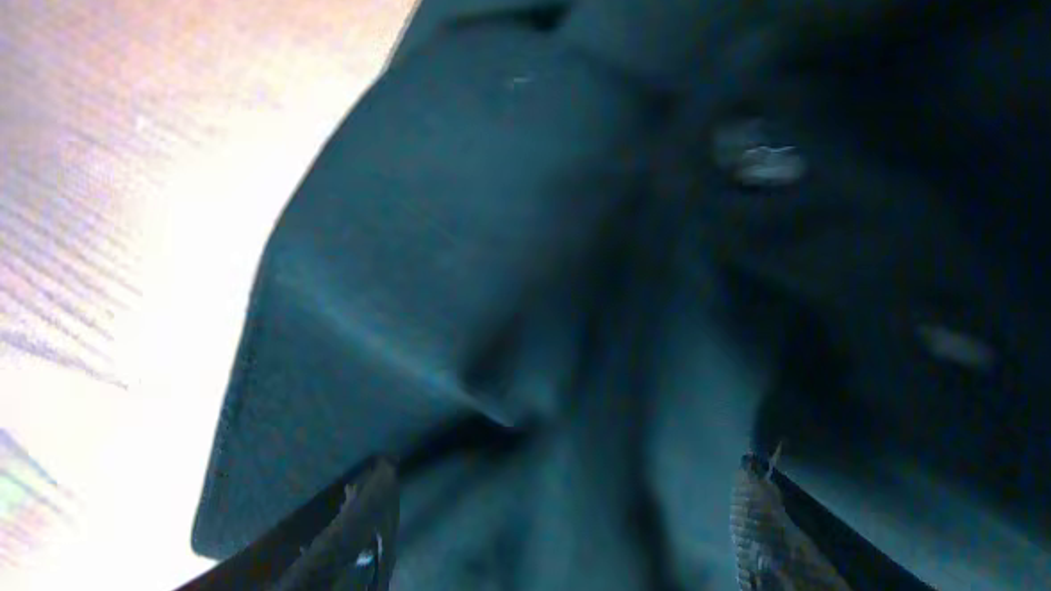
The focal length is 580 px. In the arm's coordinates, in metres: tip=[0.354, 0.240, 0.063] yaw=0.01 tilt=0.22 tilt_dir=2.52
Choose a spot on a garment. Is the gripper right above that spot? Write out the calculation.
Garment: at (532, 275)
Where the gripper would land: (606, 361)
Error right in the picture ≈ -0.019 m
Error up in the picture ≈ 0.022 m
Picture right, in the arm's axes = (cos(yaw), sin(yaw)) = (cos(0.01), sin(0.01)) = (1.000, 0.010)
Picture up, in the arm's axes = (-sin(yaw), cos(yaw)) = (-0.010, 1.000)
Move = error right · picture right + error up · picture up = -0.019 · (1.000, 0.010) + 0.022 · (-0.010, 1.000) = (-0.019, 0.022) m
Target = tip + move = (0.354, 0.240) + (-0.019, 0.022) = (0.335, 0.262) m
Length of the move = √((-0.019)² + 0.022²) = 0.029 m
Lined up (within 0.02 m)? 0.029 ≥ 0.02, so no
